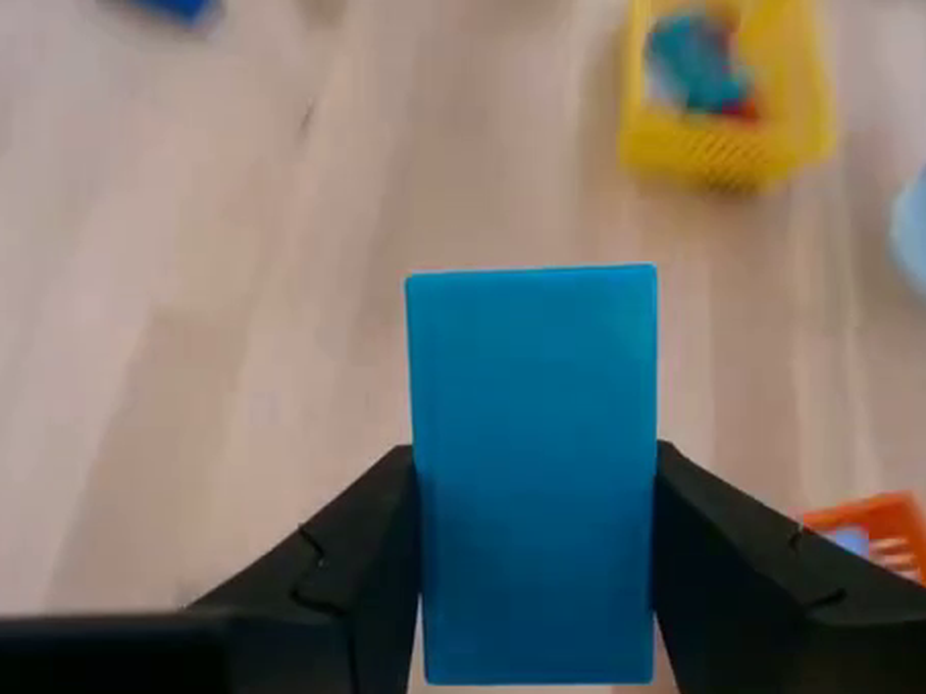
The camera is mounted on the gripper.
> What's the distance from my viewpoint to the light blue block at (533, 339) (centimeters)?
9.3 cm
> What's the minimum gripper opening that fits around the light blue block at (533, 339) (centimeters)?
3.3 cm
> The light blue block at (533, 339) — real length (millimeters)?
61 mm
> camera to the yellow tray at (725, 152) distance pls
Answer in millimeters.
355 mm
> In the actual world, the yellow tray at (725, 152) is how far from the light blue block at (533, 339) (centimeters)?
31.2 cm
